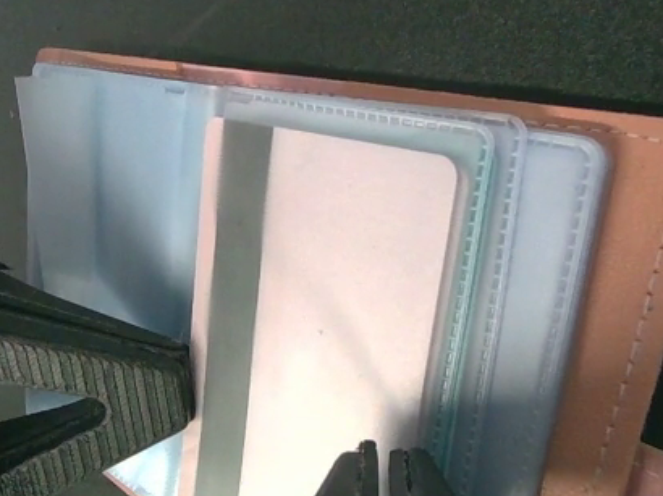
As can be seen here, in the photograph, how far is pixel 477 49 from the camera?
9.4 centimetres

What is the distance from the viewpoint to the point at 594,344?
80mm

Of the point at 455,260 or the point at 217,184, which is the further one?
the point at 217,184

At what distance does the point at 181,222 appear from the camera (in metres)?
0.131

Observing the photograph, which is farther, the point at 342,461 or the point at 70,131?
the point at 70,131

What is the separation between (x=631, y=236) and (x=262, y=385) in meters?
0.069

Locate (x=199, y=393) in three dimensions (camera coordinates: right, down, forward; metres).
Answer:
(-0.026, 0.029, 0.128)

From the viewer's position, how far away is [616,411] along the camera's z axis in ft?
0.259

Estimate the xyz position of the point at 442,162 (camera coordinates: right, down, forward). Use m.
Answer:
(0.016, -0.012, 0.090)

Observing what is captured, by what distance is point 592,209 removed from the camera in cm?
7.8

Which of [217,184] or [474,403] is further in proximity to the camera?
[217,184]

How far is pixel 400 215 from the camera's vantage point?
9.5 centimetres

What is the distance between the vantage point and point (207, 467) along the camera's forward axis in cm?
12.8

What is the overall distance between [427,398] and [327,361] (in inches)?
0.78

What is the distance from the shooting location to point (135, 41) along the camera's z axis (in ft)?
0.499

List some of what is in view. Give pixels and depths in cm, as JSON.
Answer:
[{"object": "pale credit card", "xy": [340, 343], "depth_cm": 10.3}]

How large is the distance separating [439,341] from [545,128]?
0.033m

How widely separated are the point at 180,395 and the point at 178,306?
0.77 inches
